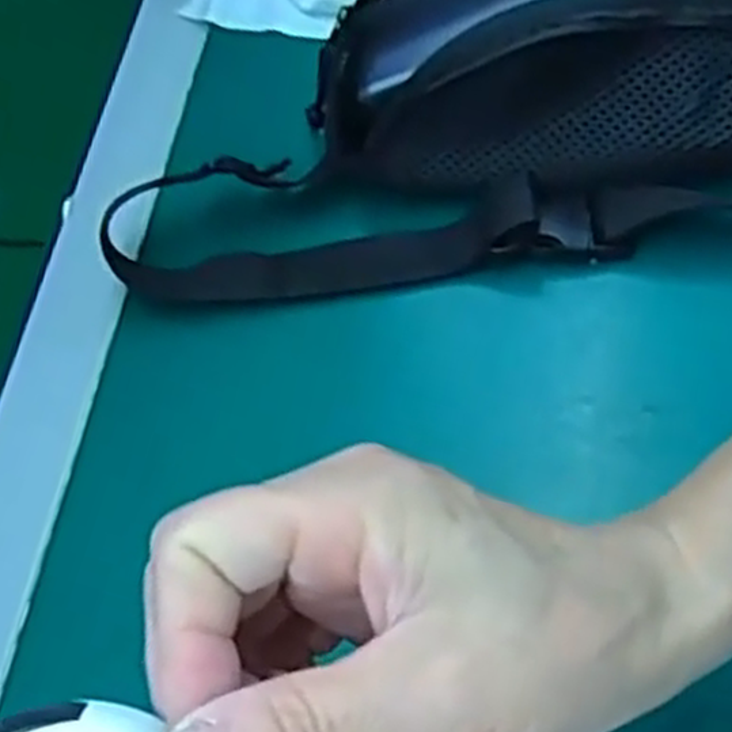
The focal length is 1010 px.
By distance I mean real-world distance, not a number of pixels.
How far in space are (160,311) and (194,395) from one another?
3.8 cm

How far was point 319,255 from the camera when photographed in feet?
1.400

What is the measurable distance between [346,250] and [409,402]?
0.074 metres

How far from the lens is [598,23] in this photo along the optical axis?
0.369 m

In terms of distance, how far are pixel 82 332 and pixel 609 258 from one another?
0.216 meters

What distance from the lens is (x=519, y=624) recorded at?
18.9 cm

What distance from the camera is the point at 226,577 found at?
0.200 meters

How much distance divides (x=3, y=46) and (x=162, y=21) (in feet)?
0.791

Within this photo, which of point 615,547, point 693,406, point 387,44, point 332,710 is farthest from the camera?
point 387,44

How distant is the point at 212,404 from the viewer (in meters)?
0.408

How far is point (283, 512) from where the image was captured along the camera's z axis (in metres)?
0.196

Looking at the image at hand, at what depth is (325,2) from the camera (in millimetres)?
502

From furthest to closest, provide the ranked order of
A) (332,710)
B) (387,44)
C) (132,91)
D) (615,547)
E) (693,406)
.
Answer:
(132,91) → (387,44) → (693,406) → (615,547) → (332,710)

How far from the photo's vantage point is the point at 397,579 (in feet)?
0.640

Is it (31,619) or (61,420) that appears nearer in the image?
(31,619)

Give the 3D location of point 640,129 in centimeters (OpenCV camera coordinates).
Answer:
(10.8, -9.2, 39.0)

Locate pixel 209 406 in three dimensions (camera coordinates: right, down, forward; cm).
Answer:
(-6.0, 1.7, 40.8)

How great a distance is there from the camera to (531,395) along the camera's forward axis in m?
0.380

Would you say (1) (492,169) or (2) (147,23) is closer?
(1) (492,169)

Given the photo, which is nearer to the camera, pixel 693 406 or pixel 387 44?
pixel 693 406

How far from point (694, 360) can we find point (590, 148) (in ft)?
0.311

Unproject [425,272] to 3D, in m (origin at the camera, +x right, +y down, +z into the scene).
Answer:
(0.025, -0.037, 0.411)

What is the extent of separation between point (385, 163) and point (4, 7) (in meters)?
0.418
